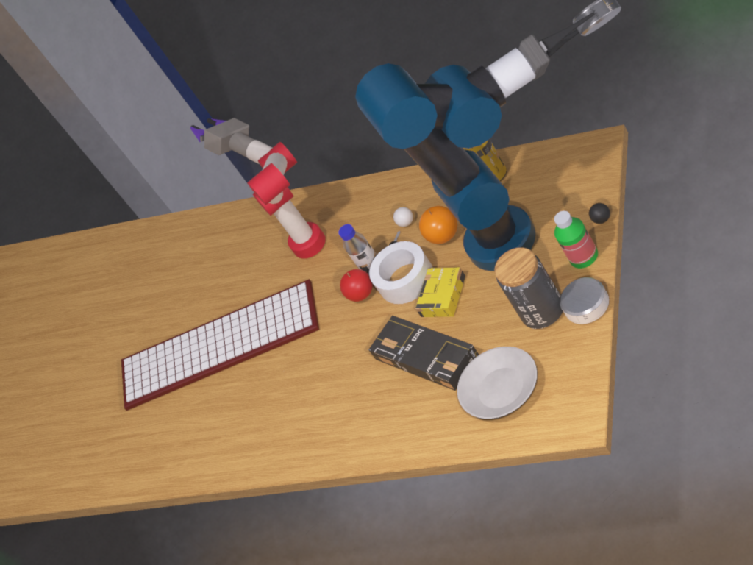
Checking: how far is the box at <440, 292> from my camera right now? Maybe 3.35 m.
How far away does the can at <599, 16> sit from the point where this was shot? Estimated at 3.11 m.
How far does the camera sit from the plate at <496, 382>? Depth: 3.20 m.
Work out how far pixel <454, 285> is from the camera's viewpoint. Somewhere near 3.34 m.
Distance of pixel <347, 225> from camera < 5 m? Yes.
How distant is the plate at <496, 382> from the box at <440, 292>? Best guess: 0.24 m.
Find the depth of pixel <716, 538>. It's about 3.67 m away.
